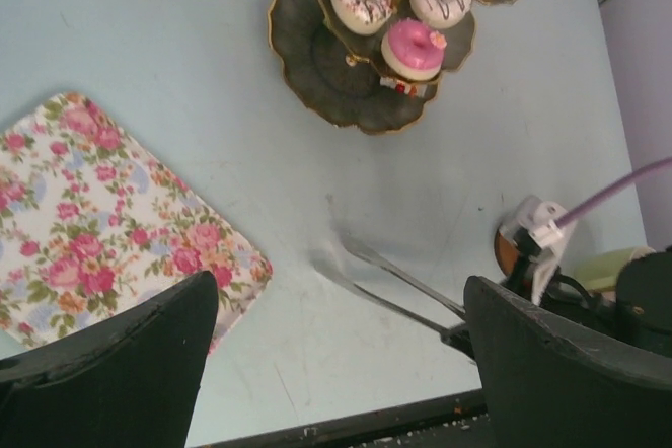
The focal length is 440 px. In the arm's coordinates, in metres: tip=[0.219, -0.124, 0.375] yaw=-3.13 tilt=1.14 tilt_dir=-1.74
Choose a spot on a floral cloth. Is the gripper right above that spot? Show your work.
Floral cloth: pixel (61, 227)
Spot straight below the gripper: (217, 317)
Error right in the picture ≈ -0.159 m
Error up in the picture ≈ 0.087 m
Picture right, in the arm's axes = (cos(yaw), sin(yaw)) = (cos(-3.13), sin(-3.13)) = (-1.000, -0.012)
Picture up, in the arm's axes = (-sin(yaw), cos(yaw)) = (0.012, -1.000)
Move = error right · picture right + error up · picture up = -0.159 · (-1.000, -0.012) + 0.087 · (0.012, -1.000) = (0.160, -0.085) m
New position = tip + move = (0.219, -0.124) + (0.160, -0.085) = (0.379, -0.209) m
Distance to move = √(0.160² + (-0.085)²) = 0.181 m
Lined up (within 0.02 m)? 0.181 ≥ 0.02, so no
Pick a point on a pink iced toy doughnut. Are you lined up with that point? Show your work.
Pink iced toy doughnut: pixel (414, 43)
Spot straight below the gripper: (217, 317)
Error right in the picture ≈ 0.166 m
Error up in the picture ≈ 0.281 m
Picture right, in the arm's axes = (cos(yaw), sin(yaw)) = (cos(-3.13), sin(-3.13)) = (-1.000, -0.012)
Picture up, in the arm's axes = (-sin(yaw), cos(yaw)) = (0.012, -1.000)
Move = error right · picture right + error up · picture up = 0.166 · (-1.000, -0.012) + 0.281 · (0.012, -1.000) = (-0.163, -0.283) m
New position = tip + move = (0.219, -0.124) + (-0.163, -0.283) = (0.056, -0.407) m
Distance to move = √((-0.163)² + (-0.283)²) = 0.327 m
Lined up (within 0.02 m)? 0.327 ≥ 0.02, so no
